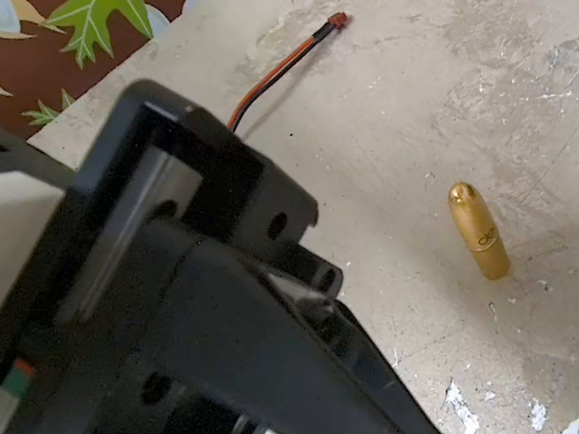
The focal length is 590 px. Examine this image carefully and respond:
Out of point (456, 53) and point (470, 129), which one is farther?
point (456, 53)

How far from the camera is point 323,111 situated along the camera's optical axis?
1.580 feet

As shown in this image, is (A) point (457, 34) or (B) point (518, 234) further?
(A) point (457, 34)

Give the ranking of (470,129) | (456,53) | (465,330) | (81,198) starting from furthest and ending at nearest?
(456,53) > (470,129) > (465,330) > (81,198)

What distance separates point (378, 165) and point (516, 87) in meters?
0.11

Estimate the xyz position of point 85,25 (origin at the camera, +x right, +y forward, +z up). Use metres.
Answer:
(-0.176, 0.676, 0.162)

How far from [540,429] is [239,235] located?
0.697 feet

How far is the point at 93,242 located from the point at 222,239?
0.077 ft

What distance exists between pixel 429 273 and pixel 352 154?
4.68 inches

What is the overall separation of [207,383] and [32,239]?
3.8 cm

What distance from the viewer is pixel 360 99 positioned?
46.9cm

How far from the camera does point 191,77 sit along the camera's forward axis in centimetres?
58.7

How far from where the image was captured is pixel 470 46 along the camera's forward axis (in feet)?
1.44

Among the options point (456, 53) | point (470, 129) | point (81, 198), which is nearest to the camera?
point (81, 198)

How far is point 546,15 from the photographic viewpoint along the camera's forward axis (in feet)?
1.37

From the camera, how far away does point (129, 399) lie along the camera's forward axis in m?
0.12

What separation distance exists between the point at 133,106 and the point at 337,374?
2.26 inches

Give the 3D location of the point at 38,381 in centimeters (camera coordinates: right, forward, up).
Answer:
(-4.1, 11.6, -2.7)

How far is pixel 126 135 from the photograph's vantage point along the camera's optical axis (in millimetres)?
122

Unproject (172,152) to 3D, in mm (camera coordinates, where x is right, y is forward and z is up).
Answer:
(-20, 126, 10)

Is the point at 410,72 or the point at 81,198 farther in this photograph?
the point at 410,72

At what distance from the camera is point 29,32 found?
2.170 ft

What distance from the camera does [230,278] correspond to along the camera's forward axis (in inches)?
4.33
